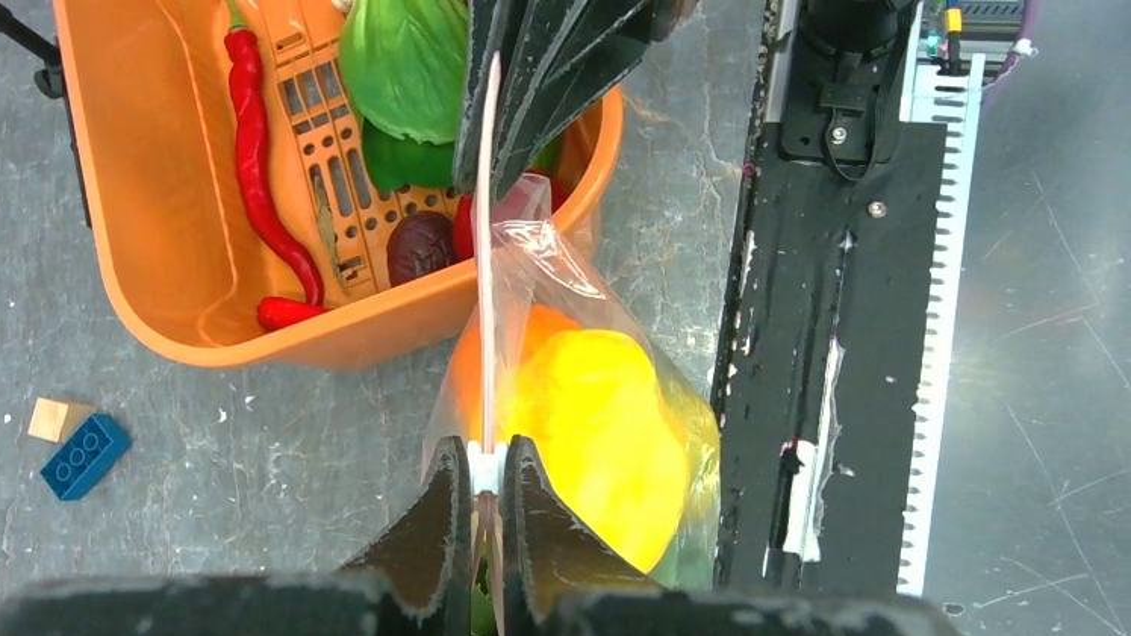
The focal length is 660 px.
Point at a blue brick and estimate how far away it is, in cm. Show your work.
Position in the image: (99, 442)
Edges: (54, 491), (117, 422)
Span in pixels = √((117 - 54)² + (491 - 422)²) = 93 px
True span ≈ 7.2 cm
Depth = focal length · true span / span in pixels = 660 · 7.2 / 93 = 51.1 cm
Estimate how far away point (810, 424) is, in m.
0.409
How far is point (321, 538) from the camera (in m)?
0.467
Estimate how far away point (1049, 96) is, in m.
0.406
